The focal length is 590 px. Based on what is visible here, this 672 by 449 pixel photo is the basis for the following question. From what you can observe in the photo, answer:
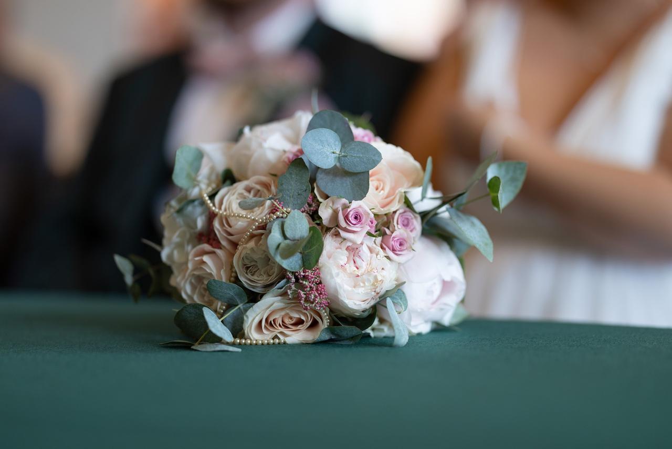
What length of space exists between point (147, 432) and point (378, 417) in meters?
0.11

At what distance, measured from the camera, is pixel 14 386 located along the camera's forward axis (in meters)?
0.34

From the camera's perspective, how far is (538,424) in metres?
0.29

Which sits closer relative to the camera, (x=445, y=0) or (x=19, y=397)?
(x=19, y=397)

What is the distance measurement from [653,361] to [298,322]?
27 centimetres

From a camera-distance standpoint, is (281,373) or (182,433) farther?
(281,373)

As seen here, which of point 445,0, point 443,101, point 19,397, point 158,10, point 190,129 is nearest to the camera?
point 19,397

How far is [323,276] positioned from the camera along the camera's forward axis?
477 mm

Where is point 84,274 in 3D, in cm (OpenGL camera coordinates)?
(-80, -16, -187)

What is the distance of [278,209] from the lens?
0.49 m

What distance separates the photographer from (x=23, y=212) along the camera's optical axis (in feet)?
6.71

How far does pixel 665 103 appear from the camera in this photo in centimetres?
115

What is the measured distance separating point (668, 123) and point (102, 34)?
126 inches

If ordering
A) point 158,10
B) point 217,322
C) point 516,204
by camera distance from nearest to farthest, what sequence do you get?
1. point 217,322
2. point 516,204
3. point 158,10

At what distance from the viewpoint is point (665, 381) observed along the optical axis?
0.34m

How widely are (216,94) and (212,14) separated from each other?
35 centimetres

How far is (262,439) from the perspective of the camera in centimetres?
28

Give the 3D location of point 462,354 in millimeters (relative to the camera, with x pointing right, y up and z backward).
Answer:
(94, -96, -435)

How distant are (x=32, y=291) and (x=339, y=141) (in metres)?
1.69

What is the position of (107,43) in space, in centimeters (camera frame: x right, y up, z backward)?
(-134, 106, -345)

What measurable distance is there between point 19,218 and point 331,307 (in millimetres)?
1895

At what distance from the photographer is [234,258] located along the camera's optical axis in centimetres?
50

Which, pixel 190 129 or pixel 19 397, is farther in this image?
pixel 190 129
